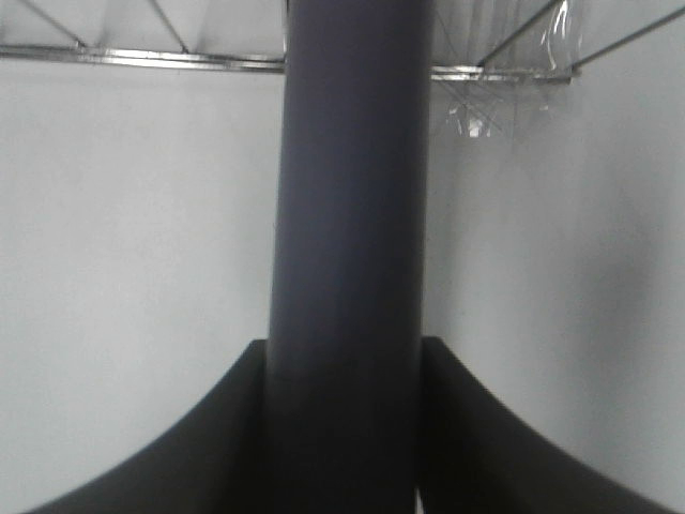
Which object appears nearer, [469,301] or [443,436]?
[443,436]

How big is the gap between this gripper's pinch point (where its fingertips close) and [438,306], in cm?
11.9

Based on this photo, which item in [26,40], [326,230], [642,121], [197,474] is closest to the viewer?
[197,474]

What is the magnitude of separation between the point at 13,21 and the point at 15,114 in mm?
34

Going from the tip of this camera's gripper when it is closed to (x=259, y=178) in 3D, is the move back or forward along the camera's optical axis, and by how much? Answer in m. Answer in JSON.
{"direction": "forward", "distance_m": 0.097}

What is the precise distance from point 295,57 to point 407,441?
0.073 m

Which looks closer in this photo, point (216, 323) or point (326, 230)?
point (326, 230)

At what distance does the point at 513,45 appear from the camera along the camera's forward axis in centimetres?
21.8

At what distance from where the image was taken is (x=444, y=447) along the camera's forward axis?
0.094 m

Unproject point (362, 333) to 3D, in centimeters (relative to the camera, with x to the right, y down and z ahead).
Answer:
(0.3, 1.6, 9.2)

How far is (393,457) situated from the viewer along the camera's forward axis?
0.306ft

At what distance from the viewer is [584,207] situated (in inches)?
9.09

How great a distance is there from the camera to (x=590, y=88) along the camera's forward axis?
0.733ft

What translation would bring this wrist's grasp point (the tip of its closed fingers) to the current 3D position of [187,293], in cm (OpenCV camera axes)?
(-6.4, -0.8, 10.2)

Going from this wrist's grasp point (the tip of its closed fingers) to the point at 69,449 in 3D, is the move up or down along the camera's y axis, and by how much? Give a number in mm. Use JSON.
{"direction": "down", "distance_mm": 57}

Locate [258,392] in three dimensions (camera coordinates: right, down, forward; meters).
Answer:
(-0.015, 0.028, 0.096)

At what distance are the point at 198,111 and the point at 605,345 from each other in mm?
201

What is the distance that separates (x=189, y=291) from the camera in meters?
0.222

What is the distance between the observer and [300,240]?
9.5cm

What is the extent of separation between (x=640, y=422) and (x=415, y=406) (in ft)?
0.655

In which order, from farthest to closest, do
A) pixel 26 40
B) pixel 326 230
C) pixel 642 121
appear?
pixel 642 121, pixel 26 40, pixel 326 230

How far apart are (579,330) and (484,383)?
0.158 ft

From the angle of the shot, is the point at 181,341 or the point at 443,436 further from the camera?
the point at 181,341

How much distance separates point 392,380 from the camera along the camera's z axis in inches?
3.68

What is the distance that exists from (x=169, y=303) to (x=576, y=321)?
0.175 metres

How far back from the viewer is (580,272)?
235mm

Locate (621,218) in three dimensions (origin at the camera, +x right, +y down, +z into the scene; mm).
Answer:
(120, -9, 233)
